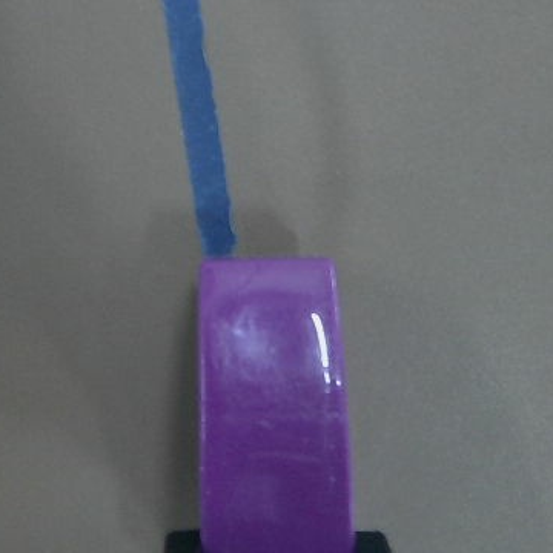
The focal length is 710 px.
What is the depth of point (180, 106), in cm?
19.0
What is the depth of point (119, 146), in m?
0.190
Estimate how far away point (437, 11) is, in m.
0.190
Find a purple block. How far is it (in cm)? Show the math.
Pixel: (275, 415)
Endpoints: (202, 406), (346, 405)
Apparent span = sqrt((346 - 202)^2 + (406 - 405)^2) = 144 px
Actual span: about 3.1 cm
Distance from the camera = focal length * actual span / apparent span = 710 * 3.1 / 144 = 15.3 cm
